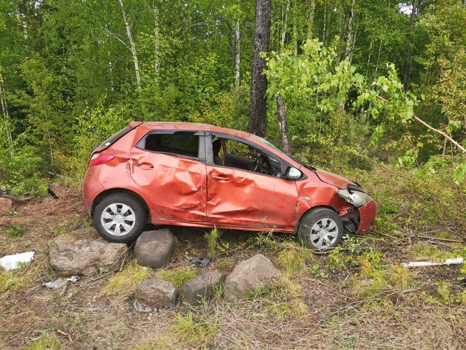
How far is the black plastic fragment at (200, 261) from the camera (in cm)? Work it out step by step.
Endpoints: (189, 260), (211, 259)
Actual span ≈ 31.2 cm
Span in the image = √((211 - 189)² + (260 - 259)²) = 22 px
Focal length ≈ 310 px
Distance from the camera = focal length · actual span / span in the image = 310 · 31.2 / 22 = 439.6 cm
